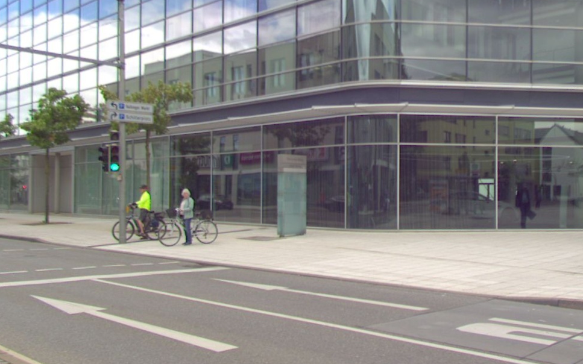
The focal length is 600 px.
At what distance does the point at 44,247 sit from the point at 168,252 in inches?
218

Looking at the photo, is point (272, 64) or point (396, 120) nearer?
point (396, 120)

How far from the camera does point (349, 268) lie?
13.0 m

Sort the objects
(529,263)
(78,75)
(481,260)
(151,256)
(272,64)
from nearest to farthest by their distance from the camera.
1. (529,263)
2. (481,260)
3. (151,256)
4. (78,75)
5. (272,64)

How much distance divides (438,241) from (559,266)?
18.2 ft

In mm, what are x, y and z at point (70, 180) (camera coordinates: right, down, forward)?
(-13280, -89, 38624)

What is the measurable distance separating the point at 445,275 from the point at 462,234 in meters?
9.26

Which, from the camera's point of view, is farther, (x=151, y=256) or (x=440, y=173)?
(x=440, y=173)

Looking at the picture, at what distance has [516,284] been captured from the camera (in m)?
10.3

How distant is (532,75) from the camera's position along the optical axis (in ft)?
67.4

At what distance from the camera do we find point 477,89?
2092 centimetres

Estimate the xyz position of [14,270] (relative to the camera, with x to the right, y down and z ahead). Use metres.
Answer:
(-5.61, 1.76, 13.15)

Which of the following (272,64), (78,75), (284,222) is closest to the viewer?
(284,222)

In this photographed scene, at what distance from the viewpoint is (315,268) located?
13063 mm

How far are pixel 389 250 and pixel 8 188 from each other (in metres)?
38.0

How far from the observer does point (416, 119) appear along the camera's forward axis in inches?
879

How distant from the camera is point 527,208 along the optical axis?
24164 mm

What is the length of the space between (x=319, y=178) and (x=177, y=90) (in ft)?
39.4

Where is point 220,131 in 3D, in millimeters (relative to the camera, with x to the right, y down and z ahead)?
(-3065, -2199, 27290)

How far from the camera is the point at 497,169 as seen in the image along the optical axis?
2089 centimetres

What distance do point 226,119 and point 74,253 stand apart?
10797 millimetres

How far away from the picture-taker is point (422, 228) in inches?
823

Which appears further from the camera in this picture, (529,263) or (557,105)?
(557,105)
